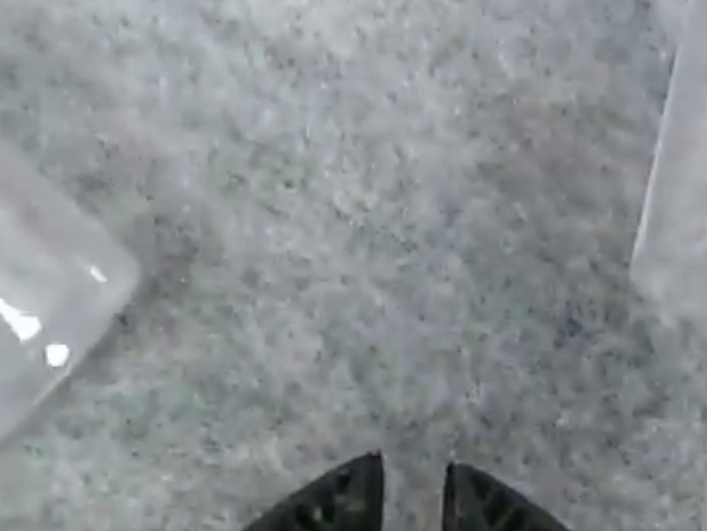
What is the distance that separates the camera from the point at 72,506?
0.450 ft

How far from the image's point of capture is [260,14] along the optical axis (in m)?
0.16

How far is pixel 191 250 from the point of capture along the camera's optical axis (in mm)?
149

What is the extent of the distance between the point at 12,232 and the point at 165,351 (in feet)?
0.09

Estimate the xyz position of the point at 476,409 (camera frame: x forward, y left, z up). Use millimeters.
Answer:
(150, -21, -24)

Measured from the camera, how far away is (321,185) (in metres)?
0.15

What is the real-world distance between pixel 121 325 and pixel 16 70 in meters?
0.04

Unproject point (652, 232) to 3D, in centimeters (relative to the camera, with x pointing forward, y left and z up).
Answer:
(16.3, -5.6, 0.6)

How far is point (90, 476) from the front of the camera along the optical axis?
0.14m

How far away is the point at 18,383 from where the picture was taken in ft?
0.46

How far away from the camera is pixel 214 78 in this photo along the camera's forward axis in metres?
0.16

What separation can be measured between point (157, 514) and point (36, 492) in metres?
0.02

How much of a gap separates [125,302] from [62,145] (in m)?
0.03

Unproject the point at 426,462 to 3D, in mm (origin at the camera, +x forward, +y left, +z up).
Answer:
(147, -12, -33)

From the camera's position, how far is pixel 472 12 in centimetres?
16.8

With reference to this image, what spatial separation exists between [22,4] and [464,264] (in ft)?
0.27

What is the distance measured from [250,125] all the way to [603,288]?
2.67 inches

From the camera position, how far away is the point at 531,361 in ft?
0.51
